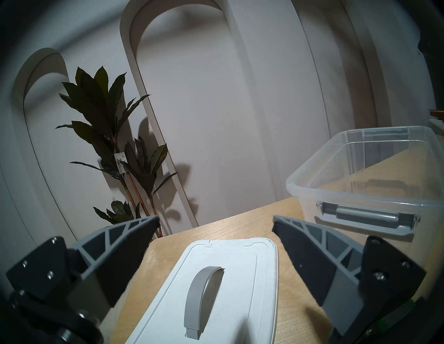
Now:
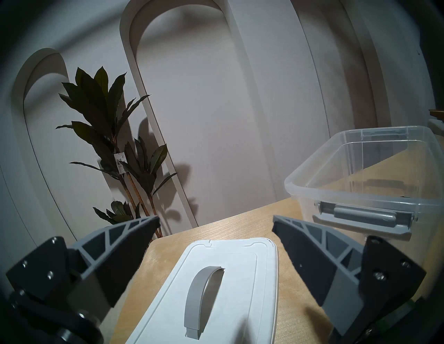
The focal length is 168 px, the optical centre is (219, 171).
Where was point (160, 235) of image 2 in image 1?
[160, 235]
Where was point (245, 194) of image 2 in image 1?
[245, 194]
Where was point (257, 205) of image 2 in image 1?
[258, 205]
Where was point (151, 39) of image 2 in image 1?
[151, 39]
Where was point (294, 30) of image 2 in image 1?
[294, 30]
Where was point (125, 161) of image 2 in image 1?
[125, 160]
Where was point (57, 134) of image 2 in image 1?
[57, 134]
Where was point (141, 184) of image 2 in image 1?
[142, 183]
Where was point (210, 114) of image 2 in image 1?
[211, 113]
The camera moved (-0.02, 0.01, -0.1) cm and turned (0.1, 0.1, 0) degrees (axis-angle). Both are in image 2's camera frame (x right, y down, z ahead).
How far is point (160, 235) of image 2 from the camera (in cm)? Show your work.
In image 1: (160, 235)
Lens distortion: small
With the camera's turn undone = (160, 235) rotated by (-0.1, -0.1, 0) degrees = (160, 235)
Shift in x = 160 - 160 = 0 px, too small to triangulate
Depth by eye ≈ 119.7 cm
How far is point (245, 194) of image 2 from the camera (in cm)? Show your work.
In image 1: (245, 194)
Lens distortion: small
With the camera's turn undone = (245, 194) rotated by (-0.1, -0.1, 0) degrees = (245, 194)
Shift in x = 245 - 245 = 0 px, too small to triangulate
Depth by eye ≈ 153.8 cm
